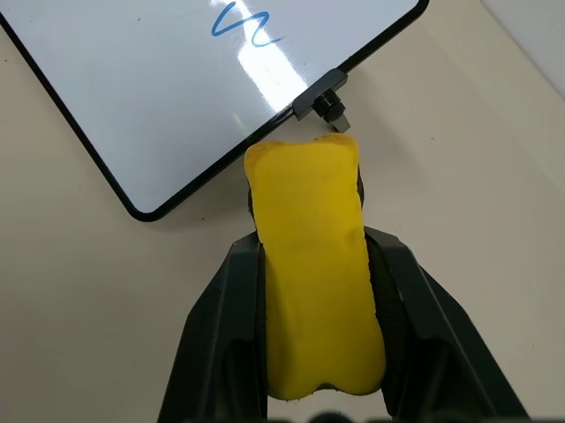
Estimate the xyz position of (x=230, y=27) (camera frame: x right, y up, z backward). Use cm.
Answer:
(-2.7, 10.5, -19.7)

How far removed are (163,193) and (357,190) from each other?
13.5cm

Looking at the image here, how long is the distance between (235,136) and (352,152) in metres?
0.115

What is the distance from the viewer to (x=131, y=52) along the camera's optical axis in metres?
0.204

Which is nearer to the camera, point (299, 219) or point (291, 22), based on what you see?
point (299, 219)

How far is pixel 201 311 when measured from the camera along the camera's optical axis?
0.065 metres

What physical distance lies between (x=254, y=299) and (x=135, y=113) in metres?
0.174

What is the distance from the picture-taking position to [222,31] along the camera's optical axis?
0.649 ft

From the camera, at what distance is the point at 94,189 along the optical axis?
0.203m

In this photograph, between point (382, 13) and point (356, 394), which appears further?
point (382, 13)

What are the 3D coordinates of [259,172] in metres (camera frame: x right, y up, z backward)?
(-0.005, 0.010, -0.090)

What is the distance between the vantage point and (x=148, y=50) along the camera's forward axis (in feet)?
0.664

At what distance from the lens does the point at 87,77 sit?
20.6 cm

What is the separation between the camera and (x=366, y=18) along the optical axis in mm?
187

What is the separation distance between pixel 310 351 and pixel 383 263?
0.96 inches

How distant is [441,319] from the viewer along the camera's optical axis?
2.47 inches

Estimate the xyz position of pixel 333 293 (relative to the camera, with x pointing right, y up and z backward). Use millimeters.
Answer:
(12, -18, -76)

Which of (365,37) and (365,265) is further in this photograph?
(365,37)

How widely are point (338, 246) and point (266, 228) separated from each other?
0.058 feet

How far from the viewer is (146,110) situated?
0.202 metres
